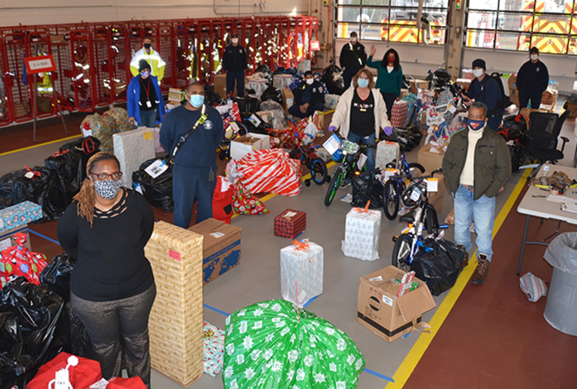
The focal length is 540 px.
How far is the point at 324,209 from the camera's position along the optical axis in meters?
7.65

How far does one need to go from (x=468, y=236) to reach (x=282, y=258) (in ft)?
7.43

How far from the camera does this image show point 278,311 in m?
3.76

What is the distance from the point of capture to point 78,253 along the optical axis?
10.9 ft

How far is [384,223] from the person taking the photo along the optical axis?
23.9ft

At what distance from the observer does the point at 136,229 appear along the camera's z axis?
3285mm

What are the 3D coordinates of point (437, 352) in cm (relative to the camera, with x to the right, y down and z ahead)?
(129, 136, 464)

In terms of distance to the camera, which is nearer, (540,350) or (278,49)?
(540,350)

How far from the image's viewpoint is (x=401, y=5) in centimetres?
1878

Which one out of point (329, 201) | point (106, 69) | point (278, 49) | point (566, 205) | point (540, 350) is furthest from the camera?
point (278, 49)

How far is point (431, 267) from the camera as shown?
5.40 metres

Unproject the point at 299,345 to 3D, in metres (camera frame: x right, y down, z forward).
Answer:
(0.07, 1.00, 3.56)

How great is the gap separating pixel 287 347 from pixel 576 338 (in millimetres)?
2952

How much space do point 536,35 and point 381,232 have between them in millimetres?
12845

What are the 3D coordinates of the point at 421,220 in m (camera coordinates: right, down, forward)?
(1.49, 0.29, 6.02)

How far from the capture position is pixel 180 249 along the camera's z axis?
12.0 ft

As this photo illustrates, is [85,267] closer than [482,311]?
Yes

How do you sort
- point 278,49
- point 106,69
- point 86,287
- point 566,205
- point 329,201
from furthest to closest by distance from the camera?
1. point 278,49
2. point 106,69
3. point 329,201
4. point 566,205
5. point 86,287

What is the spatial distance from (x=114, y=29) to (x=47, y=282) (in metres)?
9.75

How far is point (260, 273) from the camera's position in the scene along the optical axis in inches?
231

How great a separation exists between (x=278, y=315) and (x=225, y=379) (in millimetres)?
595

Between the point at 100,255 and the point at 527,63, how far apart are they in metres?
11.2

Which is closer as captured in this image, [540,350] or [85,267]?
[85,267]
